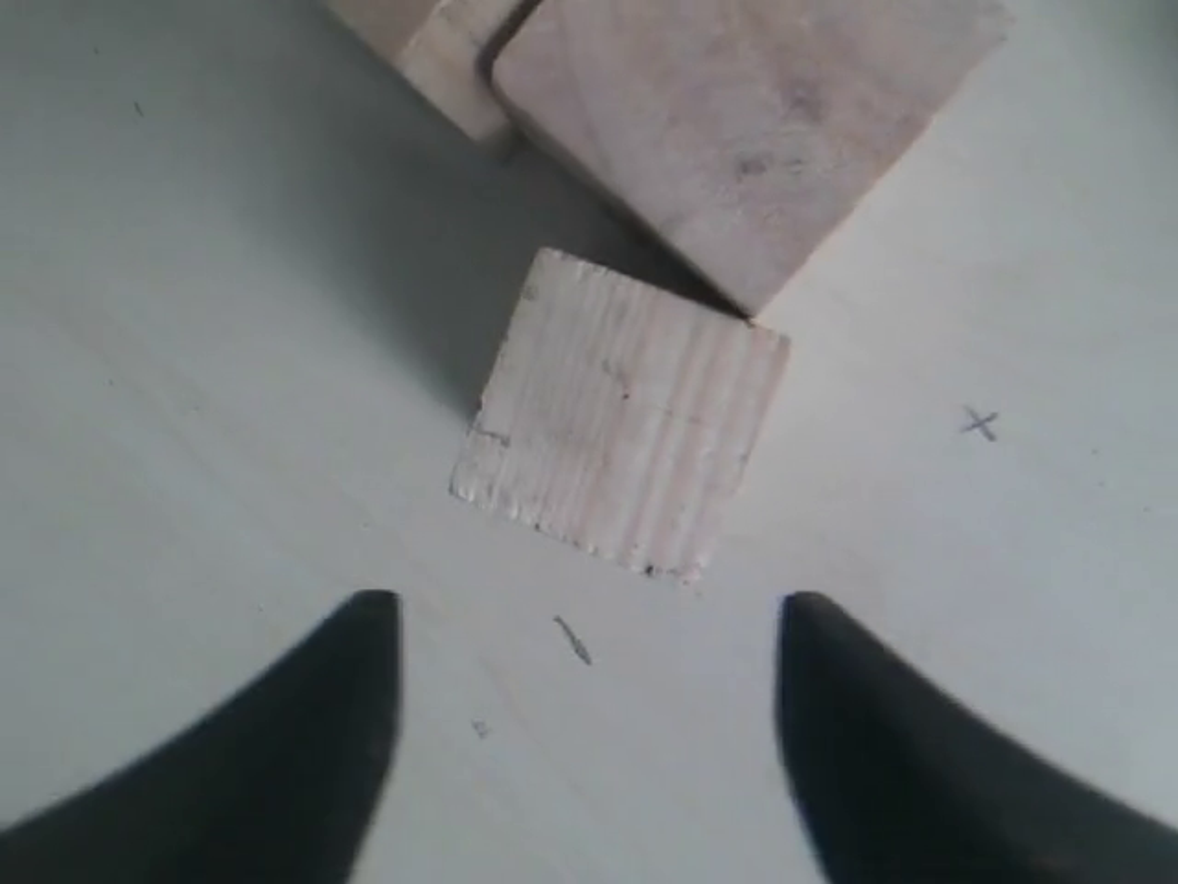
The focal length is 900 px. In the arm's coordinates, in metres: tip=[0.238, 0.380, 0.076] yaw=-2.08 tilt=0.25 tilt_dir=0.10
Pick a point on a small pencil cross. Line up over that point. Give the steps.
Small pencil cross: pixel (980, 424)
Spot straight below the gripper: (627, 559)
Error right in the image ≈ 0.073 m
Error up in the image ≈ 0.020 m
Image right, in the arm's axes = (cos(yaw), sin(yaw)) = (cos(-2.08), sin(-2.08)) = (-0.487, -0.873)
Image up, in the arm's axes = (-sin(yaw), cos(yaw)) = (0.873, -0.487)
Move = error right × image right + error up × image up = 0.073 × (-0.487, -0.873) + 0.020 × (0.873, -0.487) = (-0.018, -0.073) m
New position = tip + move = (0.238, 0.380) + (-0.018, -0.073) = (0.220, 0.307) m
Length of the move = √((-0.018)² + (-0.073)²) = 0.075 m
Lined up to begin with (within 0.02 m)? 0.075 ≥ 0.02, so no
